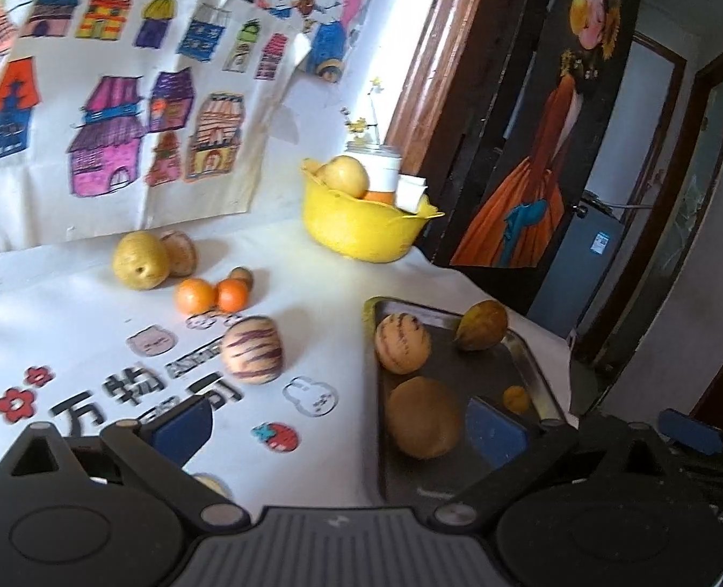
Input: Compute the depth of the small orange fruit located at [517, 399] in camera coordinates. Measure in centimetres. Answer in a sentence.
Output: Seen from the camera, the small orange fruit located at [517, 399] lies at a depth of 34.4 cm.
Input: Which is closest to the camera between the surface at [412, 29] and the surface at [126, 182]? Answer in a sentence.
Output: The nearer to the camera, of the surface at [412, 29] and the surface at [126, 182], is the surface at [126, 182].
Input: Is the yellow pear located at [141, 259] at less than 17 cm from the camera?
Output: no
Input: In terms of distance to the camera, which is greater: the yellow bowl located at [362, 223] or the striped melon located at [403, 342]? Answer in a sentence.
Output: Of the two, the yellow bowl located at [362, 223] and the striped melon located at [403, 342], the farther is the yellow bowl.
Input: Guess how far the kiwi located at [423, 417] is from the lens. Measure in centimetres. Answer in a sentence.
Output: The kiwi located at [423, 417] lies at roughly 26.3 cm from the camera.
Input: depth from camera for the surface at [357, 378]
Measure in centimetres. Answer in a sentence.
Output: The range from the camera to the surface at [357, 378] is 33.6 cm.
Input: Is the brown pear-shaped fruit located at [483, 325] farther from the camera than the dark metal tray located at [459, 468]?
Output: yes
Input: what depth is the surface at [486, 165] at
Measure in centimetres. Answer in a sentence.
Output: By my estimate, the surface at [486, 165] is 87.5 cm from the camera.
